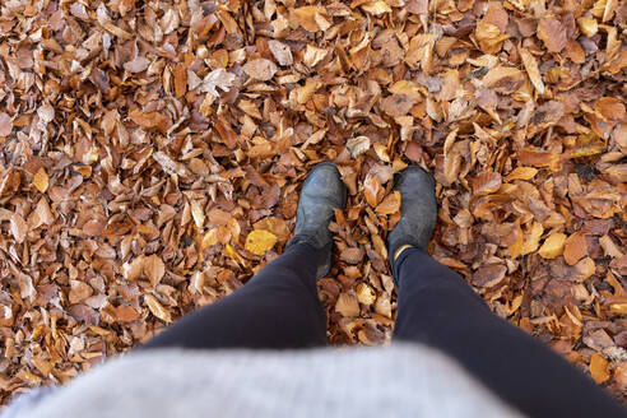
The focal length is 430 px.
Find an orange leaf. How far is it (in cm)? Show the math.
Location: (552, 33)
Endpoints: (546, 15), (558, 51)
Size in the image = sqrt((558 - 546)**2 + (51 - 15)**2) = 38 px
True size ~ 8.4 cm
Distance = focal length * true size / size in the image = 430 * 8.4 / 38 = 95.1 cm
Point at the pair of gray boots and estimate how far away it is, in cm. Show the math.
Location: (335, 196)
Endpoints: (297, 214), (436, 207)
Size in the image = sqrt((436 - 297)**2 + (214 - 207)**2) = 139 px
True size ~ 32.8 cm
Distance = focal length * true size / size in the image = 430 * 32.8 / 139 = 101.5 cm
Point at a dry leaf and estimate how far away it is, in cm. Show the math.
Location: (532, 70)
Endpoints: (523, 49), (543, 93)
Size in the image = sqrt((543 - 523)**2 + (93 - 49)**2) = 48 px
True size ~ 10.9 cm
Distance = focal length * true size / size in the image = 430 * 10.9 / 48 = 97.6 cm
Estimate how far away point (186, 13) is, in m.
1.050
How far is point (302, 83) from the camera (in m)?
1.035
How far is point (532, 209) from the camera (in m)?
0.979
